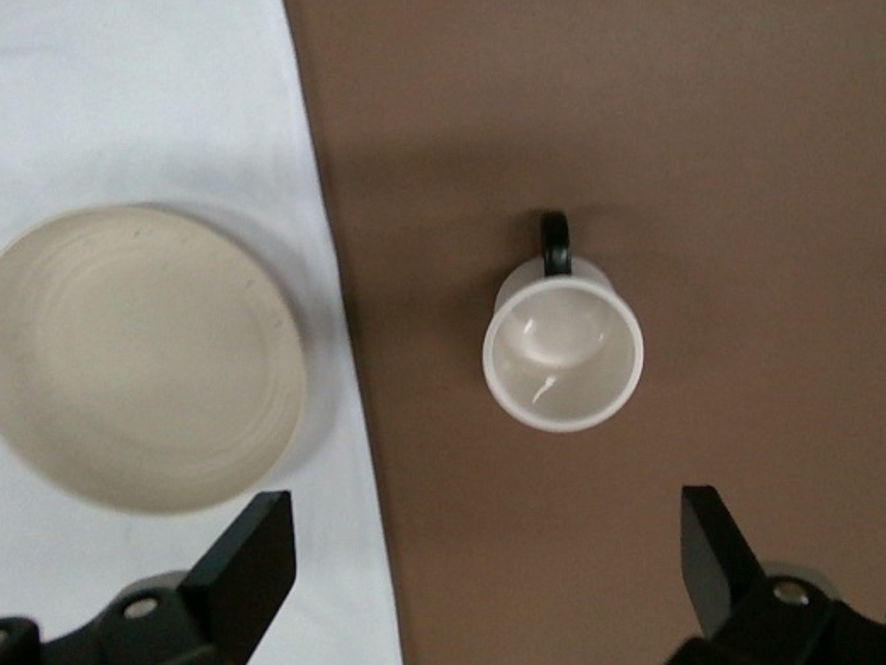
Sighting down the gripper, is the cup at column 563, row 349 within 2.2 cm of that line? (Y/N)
N

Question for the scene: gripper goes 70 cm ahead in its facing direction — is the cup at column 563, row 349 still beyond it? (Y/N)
N

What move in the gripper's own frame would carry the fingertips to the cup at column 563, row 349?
right by 3.7 cm, down by 4.1 cm, forward by 30.6 cm

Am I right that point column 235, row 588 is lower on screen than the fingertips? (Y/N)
Y

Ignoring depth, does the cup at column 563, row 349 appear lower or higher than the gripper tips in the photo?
higher

